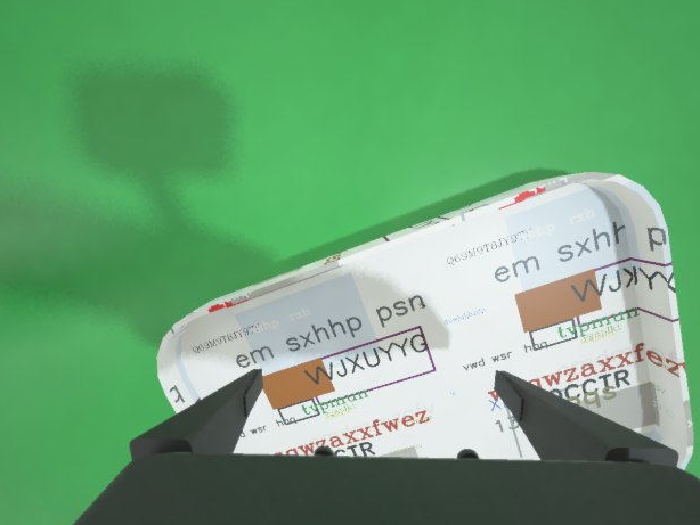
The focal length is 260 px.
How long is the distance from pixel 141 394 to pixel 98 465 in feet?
0.219

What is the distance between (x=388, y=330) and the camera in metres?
0.140

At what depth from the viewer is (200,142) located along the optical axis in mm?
123

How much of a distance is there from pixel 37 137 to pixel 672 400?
342 mm

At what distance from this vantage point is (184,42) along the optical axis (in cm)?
11.3

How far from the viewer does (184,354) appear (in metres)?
0.145

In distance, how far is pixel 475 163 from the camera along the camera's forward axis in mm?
124

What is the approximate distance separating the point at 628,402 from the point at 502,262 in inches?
4.38

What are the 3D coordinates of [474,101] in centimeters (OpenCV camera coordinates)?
(5.6, -7.2, 11.8)

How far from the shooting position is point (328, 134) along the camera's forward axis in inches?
4.79

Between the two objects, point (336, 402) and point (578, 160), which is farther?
point (336, 402)

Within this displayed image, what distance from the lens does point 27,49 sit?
0.114 meters

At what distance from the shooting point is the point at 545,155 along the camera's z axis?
0.123 metres

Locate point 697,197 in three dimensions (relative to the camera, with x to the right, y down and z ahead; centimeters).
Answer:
(16.3, -3.1, 12.7)

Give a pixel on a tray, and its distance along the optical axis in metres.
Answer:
[449, 327], 0.139 metres

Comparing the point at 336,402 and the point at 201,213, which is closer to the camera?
the point at 201,213

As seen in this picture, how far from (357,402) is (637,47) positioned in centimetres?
21.2
